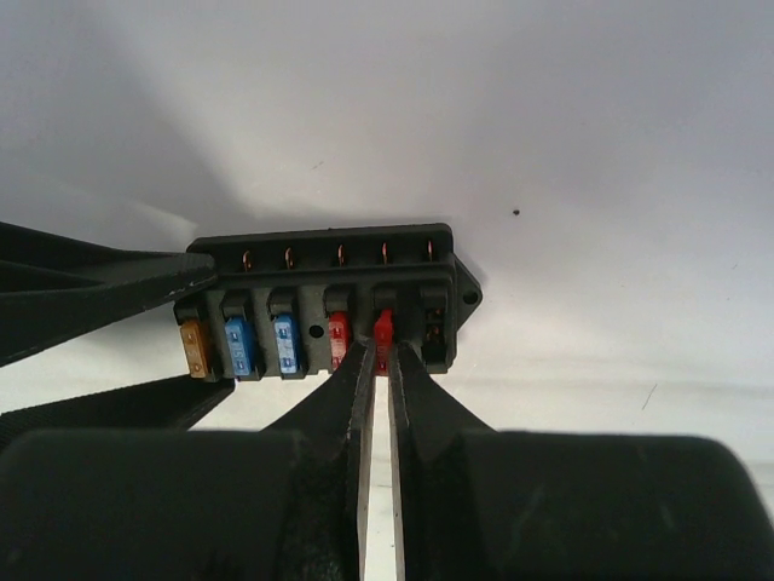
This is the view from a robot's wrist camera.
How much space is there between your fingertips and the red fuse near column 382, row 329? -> about 0.8 cm
